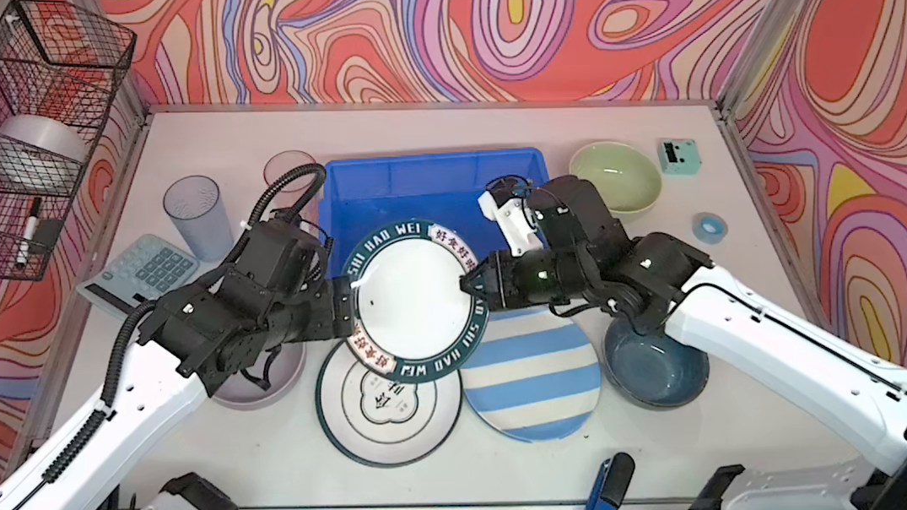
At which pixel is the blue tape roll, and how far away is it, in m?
(704, 236), 1.043 m
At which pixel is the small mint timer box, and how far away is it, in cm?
(681, 156), 113.5 cm
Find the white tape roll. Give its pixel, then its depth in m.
(49, 154), 0.716 m
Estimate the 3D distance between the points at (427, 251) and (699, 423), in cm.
45.5
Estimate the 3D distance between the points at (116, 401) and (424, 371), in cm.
37.5
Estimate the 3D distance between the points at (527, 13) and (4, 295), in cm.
95.0
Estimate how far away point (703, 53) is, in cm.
120.8
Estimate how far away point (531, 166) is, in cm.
104.6
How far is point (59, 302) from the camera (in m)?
0.991
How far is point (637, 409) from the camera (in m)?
0.830
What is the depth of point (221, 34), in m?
1.149
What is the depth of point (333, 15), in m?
1.131
